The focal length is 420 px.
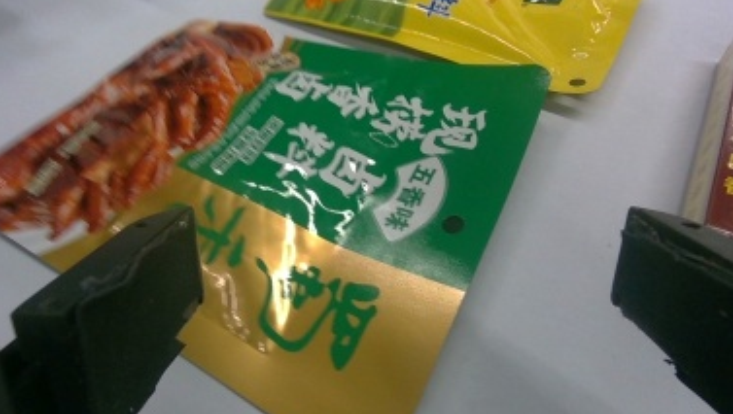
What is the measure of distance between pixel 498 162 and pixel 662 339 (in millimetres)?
90

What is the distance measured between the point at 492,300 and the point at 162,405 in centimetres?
11.3

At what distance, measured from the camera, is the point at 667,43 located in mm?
204

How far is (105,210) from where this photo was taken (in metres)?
0.176

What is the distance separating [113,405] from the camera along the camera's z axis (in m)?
0.063

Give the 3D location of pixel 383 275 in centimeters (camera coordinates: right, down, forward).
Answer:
(0.6, 2.3, 14.4)

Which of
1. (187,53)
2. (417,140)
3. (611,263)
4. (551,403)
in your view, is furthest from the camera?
(187,53)

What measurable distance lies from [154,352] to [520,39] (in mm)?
200

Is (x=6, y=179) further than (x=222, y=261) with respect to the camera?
Yes

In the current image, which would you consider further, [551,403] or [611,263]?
[611,263]

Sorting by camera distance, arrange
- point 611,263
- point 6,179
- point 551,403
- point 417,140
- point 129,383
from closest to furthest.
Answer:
point 129,383, point 551,403, point 611,263, point 417,140, point 6,179

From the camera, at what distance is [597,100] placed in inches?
7.40

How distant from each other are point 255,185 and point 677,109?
182 mm

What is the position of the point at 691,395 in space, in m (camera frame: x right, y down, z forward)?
(0.091, 0.053, 0.119)

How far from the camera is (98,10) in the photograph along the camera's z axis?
0.974 feet

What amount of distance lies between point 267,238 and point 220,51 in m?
0.125

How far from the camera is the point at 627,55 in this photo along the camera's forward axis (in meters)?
0.202

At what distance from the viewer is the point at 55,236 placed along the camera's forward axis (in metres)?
0.174

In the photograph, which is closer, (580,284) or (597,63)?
(580,284)

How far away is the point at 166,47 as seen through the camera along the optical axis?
24.4 cm

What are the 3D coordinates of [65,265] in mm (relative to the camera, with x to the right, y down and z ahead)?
(-119, 23, 166)

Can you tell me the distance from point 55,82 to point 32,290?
14.8 centimetres

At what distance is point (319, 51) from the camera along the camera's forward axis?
221 mm
